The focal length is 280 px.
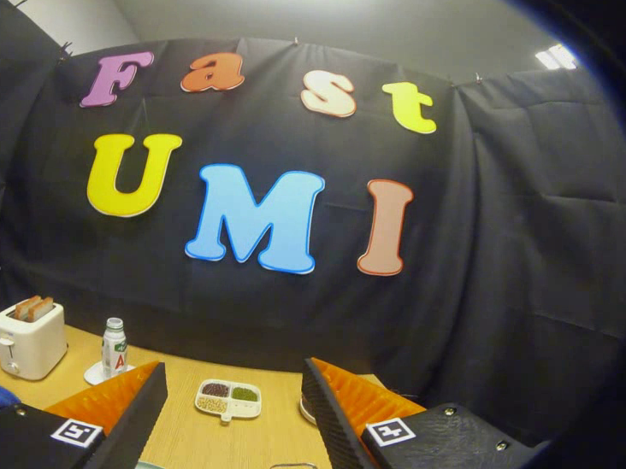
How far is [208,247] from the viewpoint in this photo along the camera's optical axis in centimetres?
67.1

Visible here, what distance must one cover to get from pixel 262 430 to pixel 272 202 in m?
0.617

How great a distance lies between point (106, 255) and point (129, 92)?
0.599 meters

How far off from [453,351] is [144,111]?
1.273m

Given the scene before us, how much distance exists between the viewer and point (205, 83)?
0.681m

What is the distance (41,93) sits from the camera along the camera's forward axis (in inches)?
21.78

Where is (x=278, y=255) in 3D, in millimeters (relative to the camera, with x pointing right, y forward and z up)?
(-86, 702, -59)

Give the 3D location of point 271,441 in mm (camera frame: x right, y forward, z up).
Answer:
(-48, 407, -466)

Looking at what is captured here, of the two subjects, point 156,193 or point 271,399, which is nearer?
point 271,399

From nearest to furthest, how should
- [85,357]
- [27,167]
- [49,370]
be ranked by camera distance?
[49,370] < [85,357] < [27,167]

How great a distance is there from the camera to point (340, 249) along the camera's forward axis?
740 mm

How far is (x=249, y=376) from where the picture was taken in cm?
66.3

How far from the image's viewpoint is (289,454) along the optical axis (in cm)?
37.0

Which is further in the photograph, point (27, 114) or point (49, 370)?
point (27, 114)

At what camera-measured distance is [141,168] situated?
2.118 ft

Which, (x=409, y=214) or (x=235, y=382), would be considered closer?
(x=235, y=382)

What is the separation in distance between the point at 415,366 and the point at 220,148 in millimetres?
954

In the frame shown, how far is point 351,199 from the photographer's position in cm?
74.8

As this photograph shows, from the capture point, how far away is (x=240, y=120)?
69.8 cm

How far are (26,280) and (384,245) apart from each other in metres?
1.155

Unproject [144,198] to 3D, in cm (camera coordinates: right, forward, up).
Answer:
(-44.1, 64.4, 12.0)

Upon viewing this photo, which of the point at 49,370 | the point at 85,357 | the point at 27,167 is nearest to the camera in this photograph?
the point at 49,370

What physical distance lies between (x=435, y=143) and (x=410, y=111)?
0.455 ft
